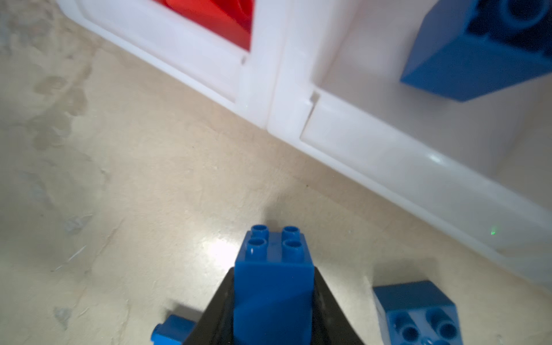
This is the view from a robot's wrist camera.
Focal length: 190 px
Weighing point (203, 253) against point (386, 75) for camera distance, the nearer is point (386, 75).
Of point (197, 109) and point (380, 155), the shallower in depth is point (380, 155).
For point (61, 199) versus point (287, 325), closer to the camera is point (287, 325).
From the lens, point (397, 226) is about 11 centimeters away.
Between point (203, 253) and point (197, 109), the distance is 9 centimeters.
